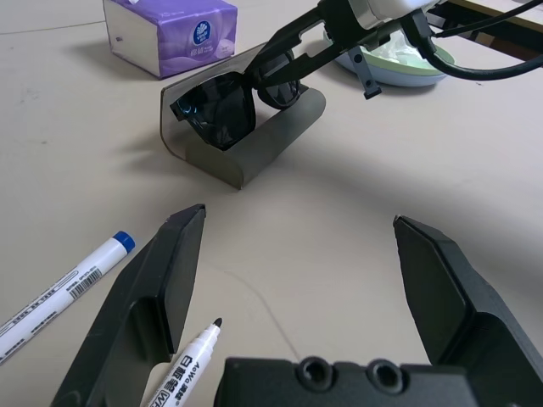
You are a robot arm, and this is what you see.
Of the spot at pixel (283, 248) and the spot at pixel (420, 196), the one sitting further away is the spot at pixel (420, 196).
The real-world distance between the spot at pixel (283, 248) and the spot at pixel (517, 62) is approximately 699 mm.
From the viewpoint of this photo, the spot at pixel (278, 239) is 247 mm away.
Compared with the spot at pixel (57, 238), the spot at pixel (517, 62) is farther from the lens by 428 mm.
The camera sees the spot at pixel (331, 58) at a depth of 264 mm.
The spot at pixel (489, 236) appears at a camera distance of 282 mm.
